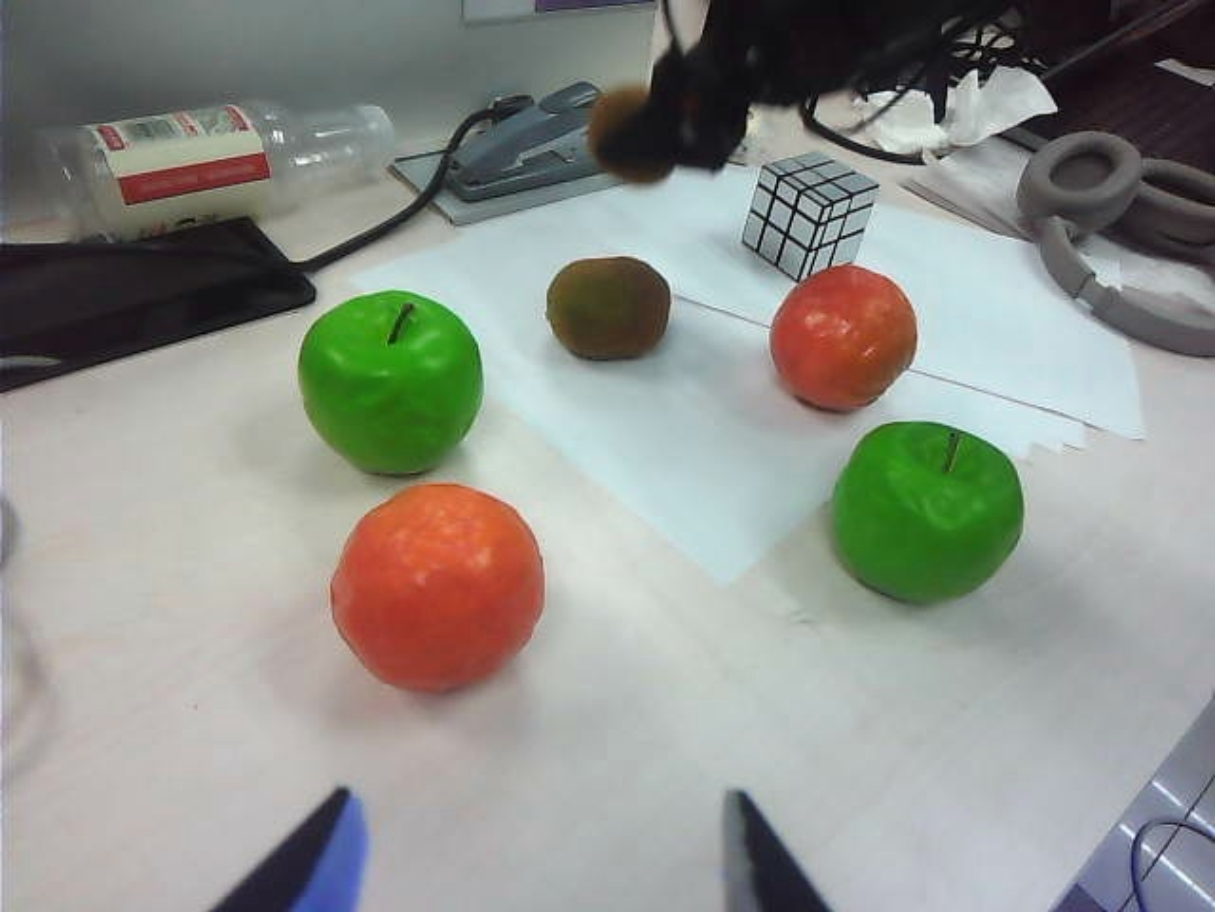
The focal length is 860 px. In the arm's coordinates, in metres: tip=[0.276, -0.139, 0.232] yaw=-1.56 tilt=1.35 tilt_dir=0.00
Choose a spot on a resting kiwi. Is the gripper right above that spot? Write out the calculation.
Resting kiwi: at (608, 308)
Spot straight below the gripper: below the image
Error right in the image ≈ 0.008 m
Error up in the image ≈ 0.355 m
Image right, in the arm's axes = (cos(yaw), sin(yaw)) = (cos(-1.56), sin(-1.56)) = (0.011, -1.000)
Image up, in the arm's axes = (-sin(yaw), cos(yaw)) = (1.000, 0.011)
Move = error right * image right + error up * image up = 0.008 * (0.011, -1.000) + 0.355 * (1.000, 0.011) = (0.355, -0.004) m
Goal = tip + move = (0.276, -0.139) + (0.355, -0.004) = (0.631, -0.143) m
Distance to move = sqrt(0.355^2 + (-0.004)^2) = 0.355 m
Lined up (within 0.02 m)? 0.355 >= 0.02, so no
